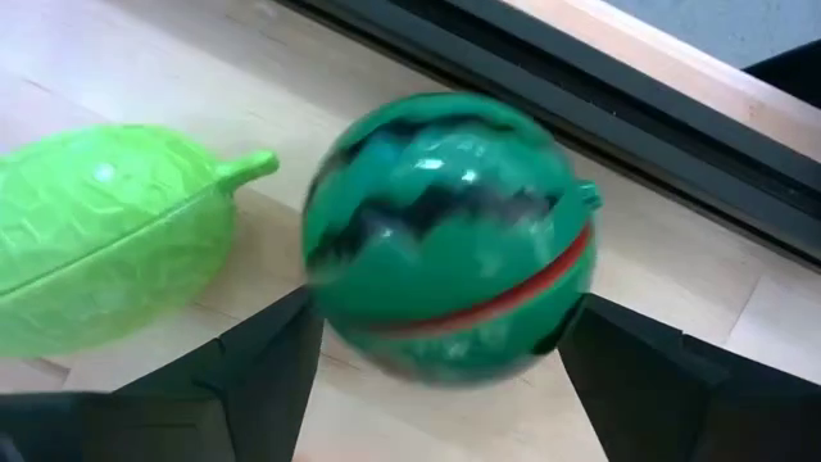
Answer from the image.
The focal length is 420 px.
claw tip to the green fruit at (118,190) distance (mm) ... 79
